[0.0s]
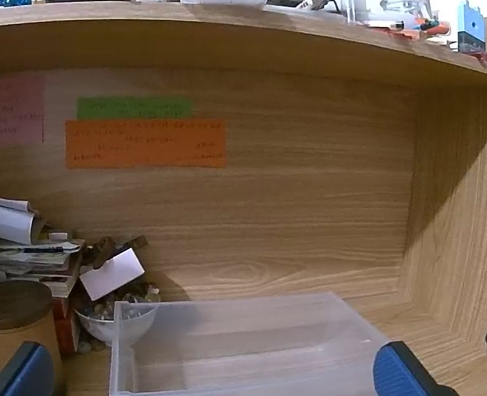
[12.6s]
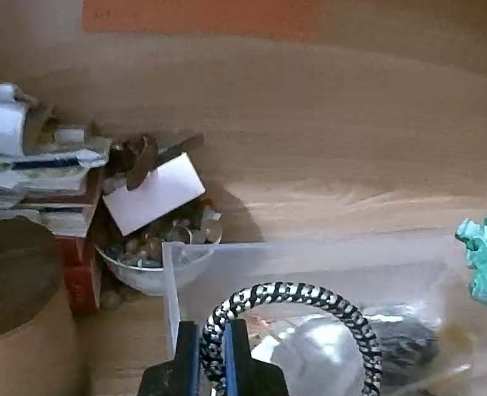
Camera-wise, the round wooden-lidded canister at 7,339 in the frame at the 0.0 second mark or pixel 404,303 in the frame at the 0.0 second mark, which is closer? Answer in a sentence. The round wooden-lidded canister at 7,339 in the frame at the 0.0 second mark is in front.
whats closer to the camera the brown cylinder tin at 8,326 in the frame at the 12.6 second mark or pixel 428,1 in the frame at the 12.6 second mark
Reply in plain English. Going with the brown cylinder tin at 8,326 in the frame at the 12.6 second mark.
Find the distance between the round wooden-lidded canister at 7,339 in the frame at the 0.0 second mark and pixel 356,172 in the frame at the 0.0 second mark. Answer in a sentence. They're about 0.502 m apart.
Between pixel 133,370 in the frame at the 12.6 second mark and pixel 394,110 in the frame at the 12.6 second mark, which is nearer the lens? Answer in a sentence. Pretty sure it's pixel 133,370 in the frame at the 12.6 second mark.
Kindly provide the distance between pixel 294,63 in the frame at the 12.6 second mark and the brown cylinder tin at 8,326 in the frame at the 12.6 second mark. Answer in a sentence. It's about 0.303 m.
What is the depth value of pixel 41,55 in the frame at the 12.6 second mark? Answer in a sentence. I'd estimate 0.273 m.
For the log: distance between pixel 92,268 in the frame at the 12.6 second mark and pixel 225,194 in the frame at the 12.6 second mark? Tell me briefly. Around 0.155 m.
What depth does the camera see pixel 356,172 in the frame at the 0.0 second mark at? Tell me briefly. Around 0.566 m.
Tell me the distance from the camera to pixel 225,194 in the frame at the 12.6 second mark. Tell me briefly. About 0.376 m from the camera.
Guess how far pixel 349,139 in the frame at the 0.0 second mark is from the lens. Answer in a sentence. I'd say 0.553 m.
